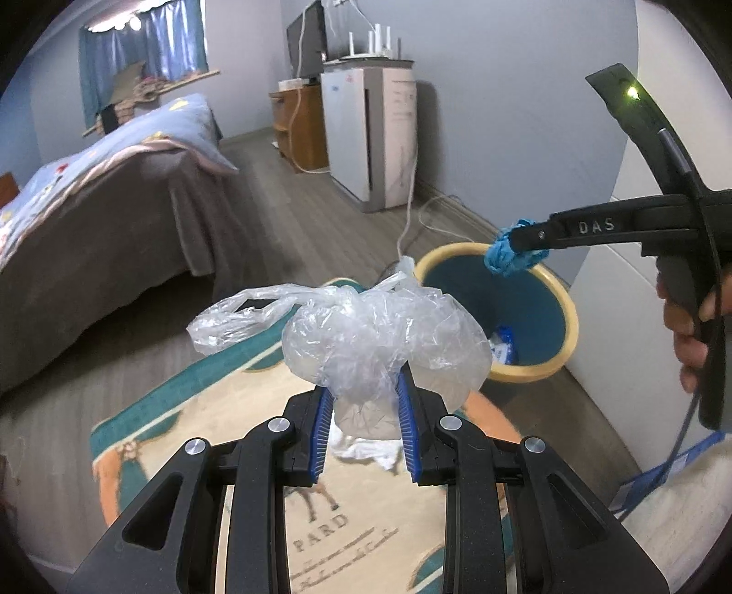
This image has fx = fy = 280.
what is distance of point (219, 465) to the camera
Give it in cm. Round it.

Roughly 6 cm

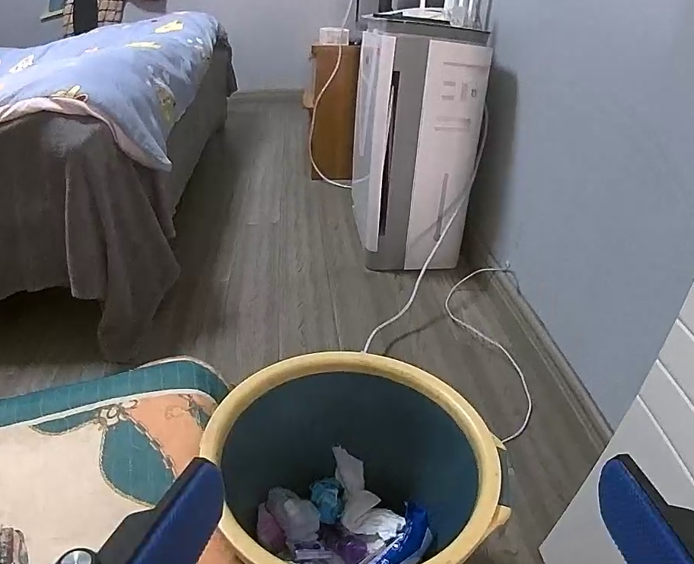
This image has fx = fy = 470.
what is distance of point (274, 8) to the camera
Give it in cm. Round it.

Roughly 274 cm

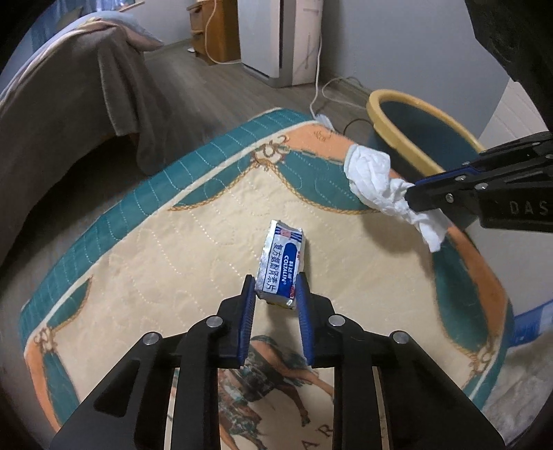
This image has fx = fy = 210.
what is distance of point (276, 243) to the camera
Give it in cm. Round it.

Roughly 14 cm

